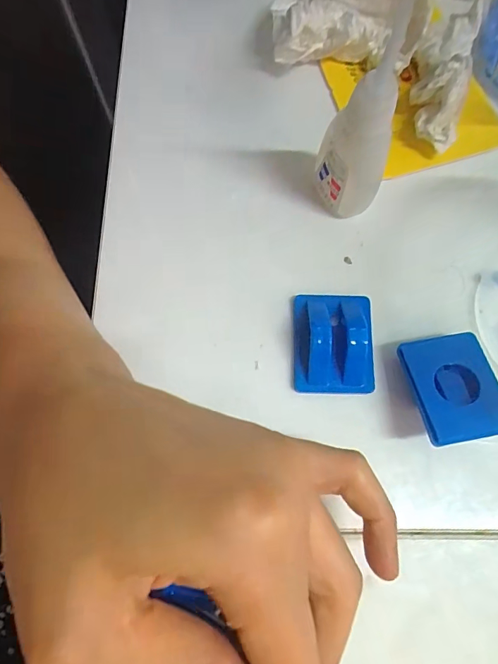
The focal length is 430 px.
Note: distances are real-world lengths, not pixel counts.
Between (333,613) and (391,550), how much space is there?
0.028 m

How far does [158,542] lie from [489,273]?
0.600ft

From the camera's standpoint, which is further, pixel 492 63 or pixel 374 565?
pixel 492 63

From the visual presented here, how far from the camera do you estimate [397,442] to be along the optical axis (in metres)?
0.181

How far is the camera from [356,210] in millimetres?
202

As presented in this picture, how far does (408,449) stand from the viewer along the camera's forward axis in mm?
181

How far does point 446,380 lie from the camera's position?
0.567 feet

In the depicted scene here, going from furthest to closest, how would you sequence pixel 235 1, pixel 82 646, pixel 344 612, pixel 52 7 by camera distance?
1. pixel 52 7
2. pixel 235 1
3. pixel 344 612
4. pixel 82 646

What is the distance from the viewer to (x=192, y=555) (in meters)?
0.091

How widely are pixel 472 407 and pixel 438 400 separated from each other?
0.51 inches

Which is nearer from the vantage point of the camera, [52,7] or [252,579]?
[252,579]

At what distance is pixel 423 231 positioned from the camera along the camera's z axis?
0.673 ft

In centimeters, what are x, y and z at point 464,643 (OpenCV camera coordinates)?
(8.2, 11.9, 16.1)

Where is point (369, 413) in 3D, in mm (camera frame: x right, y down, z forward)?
(52, 35, 185)

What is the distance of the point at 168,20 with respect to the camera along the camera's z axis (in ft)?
0.782

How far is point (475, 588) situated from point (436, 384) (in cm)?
8.0

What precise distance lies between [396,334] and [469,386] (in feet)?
0.124

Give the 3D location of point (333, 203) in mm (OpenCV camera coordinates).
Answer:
(40, -61, 202)

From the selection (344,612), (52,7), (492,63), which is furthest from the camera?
(52,7)

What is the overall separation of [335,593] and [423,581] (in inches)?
2.40

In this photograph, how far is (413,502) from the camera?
176 millimetres

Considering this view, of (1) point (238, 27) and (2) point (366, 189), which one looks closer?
(2) point (366, 189)

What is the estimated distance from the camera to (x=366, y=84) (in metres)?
0.150
